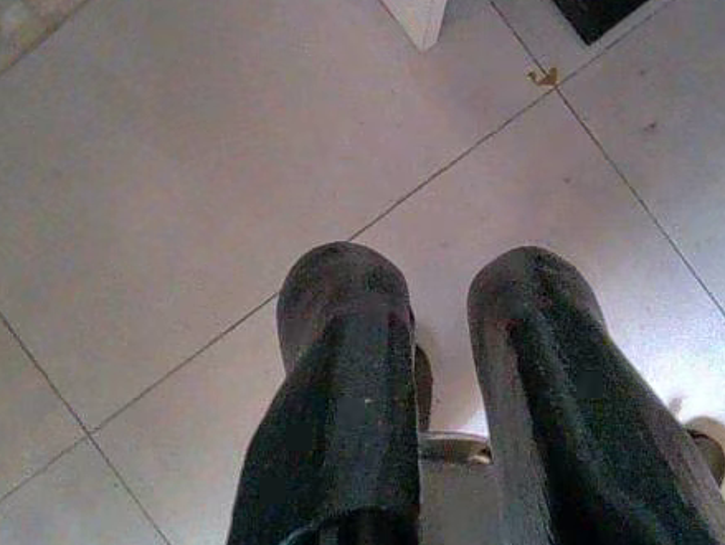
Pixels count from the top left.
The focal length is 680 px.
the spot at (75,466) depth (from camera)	0.703 m
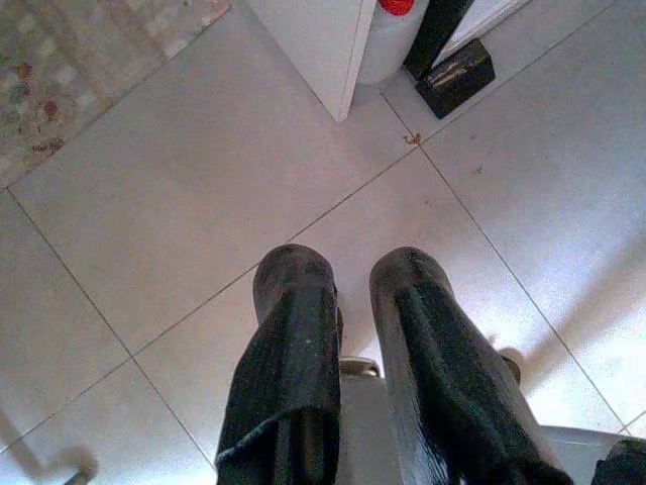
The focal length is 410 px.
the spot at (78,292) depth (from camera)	0.678 m
